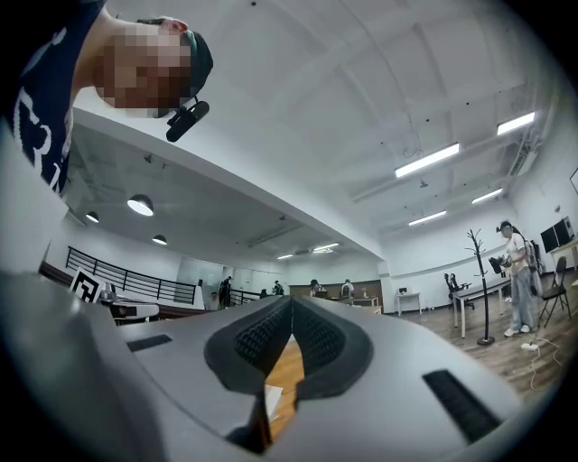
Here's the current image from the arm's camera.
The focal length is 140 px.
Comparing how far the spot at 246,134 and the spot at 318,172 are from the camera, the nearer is the spot at 246,134.
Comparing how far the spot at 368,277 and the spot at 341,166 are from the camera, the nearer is the spot at 341,166.
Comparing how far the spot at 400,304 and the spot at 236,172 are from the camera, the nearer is the spot at 236,172.
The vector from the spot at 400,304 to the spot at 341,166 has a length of 16.8 ft.
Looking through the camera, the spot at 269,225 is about 16.3 ft away.
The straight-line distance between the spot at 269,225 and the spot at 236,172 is 12.5 ft.
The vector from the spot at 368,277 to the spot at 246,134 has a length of 19.8 ft.
